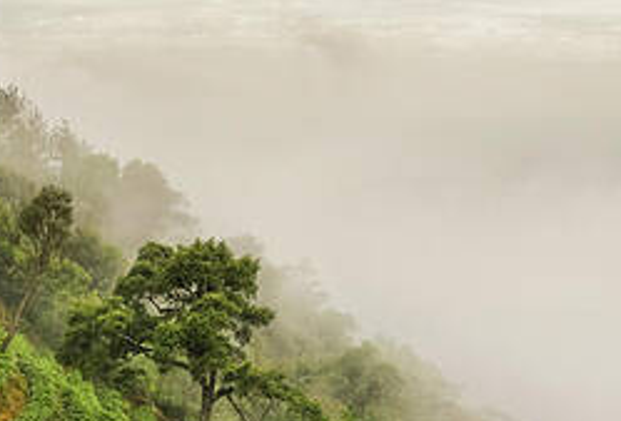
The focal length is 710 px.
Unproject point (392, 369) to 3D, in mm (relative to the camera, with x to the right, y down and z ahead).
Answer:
(7897, 16129, 71522)

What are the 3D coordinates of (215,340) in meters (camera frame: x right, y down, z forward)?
(-3.87, 5.29, 28.11)

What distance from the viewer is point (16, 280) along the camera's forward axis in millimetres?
52515

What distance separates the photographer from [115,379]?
29744 millimetres

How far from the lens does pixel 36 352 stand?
42.0 metres

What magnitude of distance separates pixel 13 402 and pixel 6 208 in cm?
2565

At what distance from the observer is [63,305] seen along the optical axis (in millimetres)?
52730

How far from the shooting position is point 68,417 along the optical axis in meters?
33.8

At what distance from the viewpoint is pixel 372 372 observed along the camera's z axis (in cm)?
7053

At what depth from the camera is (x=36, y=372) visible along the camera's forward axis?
35.5 metres

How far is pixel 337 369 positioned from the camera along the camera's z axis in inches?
2790

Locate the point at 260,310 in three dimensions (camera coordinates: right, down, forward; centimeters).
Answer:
(-216, 426, 2963)

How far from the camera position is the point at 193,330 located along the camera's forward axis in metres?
28.0
